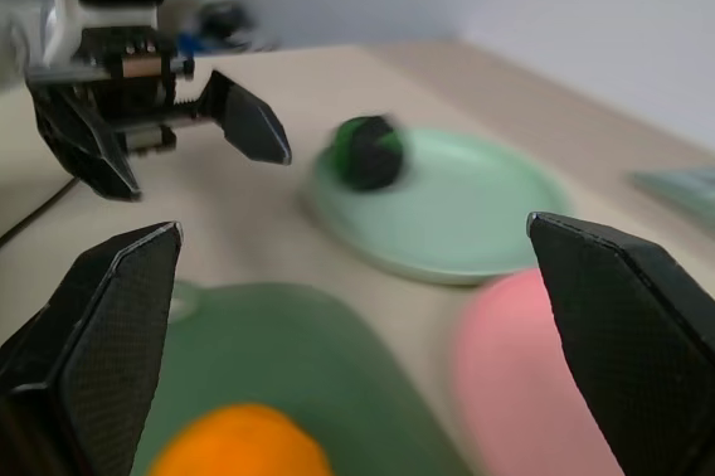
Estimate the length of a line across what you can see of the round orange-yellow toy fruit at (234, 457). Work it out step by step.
Physical span ≈ 5.9 cm
Edge pixels: (159, 457), (325, 457)
Span in the image = 325 − 159 = 166 px
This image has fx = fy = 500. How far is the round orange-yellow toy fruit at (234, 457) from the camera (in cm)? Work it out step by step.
Distance from the camera = focal length × physical span ÷ span in the image = 500 × 5.9 ÷ 166 = 17.8 cm
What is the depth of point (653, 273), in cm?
6.9
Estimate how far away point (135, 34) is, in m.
0.24
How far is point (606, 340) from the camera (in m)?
0.08
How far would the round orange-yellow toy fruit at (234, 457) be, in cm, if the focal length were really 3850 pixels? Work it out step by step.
Distance from the camera = focal length × physical span ÷ span in the image = 3850 × 5.9 ÷ 166 = 136.8 cm
